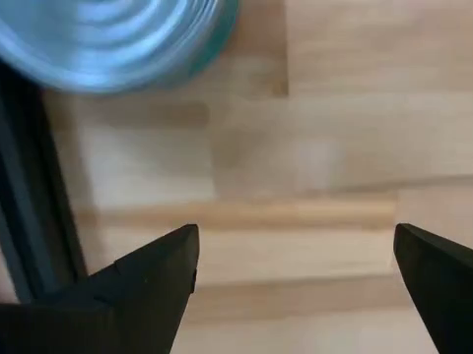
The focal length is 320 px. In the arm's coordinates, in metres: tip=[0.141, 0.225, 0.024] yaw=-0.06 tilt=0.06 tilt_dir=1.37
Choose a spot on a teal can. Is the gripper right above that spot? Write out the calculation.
Teal can: pixel (100, 39)
Spot straight below the gripper: (292, 199)
Gap right in the image ≈ -0.060 m
Gap up in the image ≈ 0.063 m
Image right, in the arm's axes = (cos(yaw), sin(yaw)) = (cos(-0.06), sin(-0.06)) = (0.998, -0.060)
Image up, in the arm's axes = (-sin(yaw), cos(yaw)) = (0.060, 0.998)
Move = gap right × image right + gap up × image up = -0.060 × (0.998, -0.060) + 0.063 × (0.060, 0.998) = (-0.056, 0.066) m
Target = tip + move = (0.141, 0.225) + (-0.056, 0.066) = (0.085, 0.291) m
Length of the move = √((-0.056)² + 0.066²) = 0.087 m
Lined up (within 0.02 m)? 0.087 ≥ 0.02, so no
